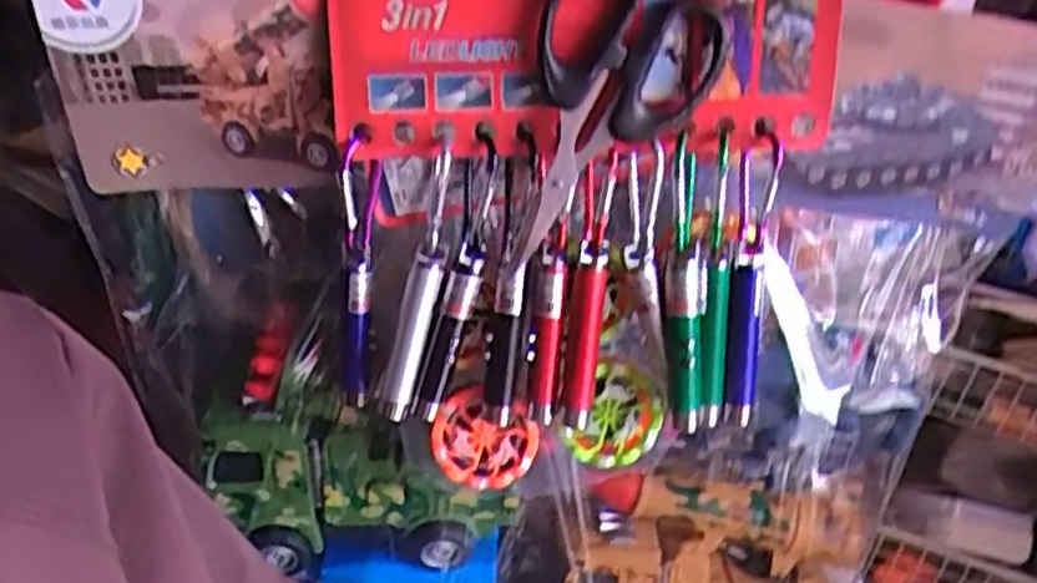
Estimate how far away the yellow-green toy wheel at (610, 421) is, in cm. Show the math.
Edge pixels: (640, 370), (584, 465)
True size ≈ 4.4 cm
Size in the image = √((640 - 584)² + (465 - 370)²) = 110 px
Focal length ≈ 940 px
Distance = focal length × true size / size in the image = 940 × 4.4 / 110 = 37.6 cm
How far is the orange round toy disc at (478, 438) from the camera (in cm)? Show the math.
Edge pixels: (429, 437), (540, 437)
True size ≈ 4.4 cm
Size in the image = 540 - 429 = 111 px
Distance = focal length × true size / size in the image = 940 × 4.4 / 111 = 37.3 cm
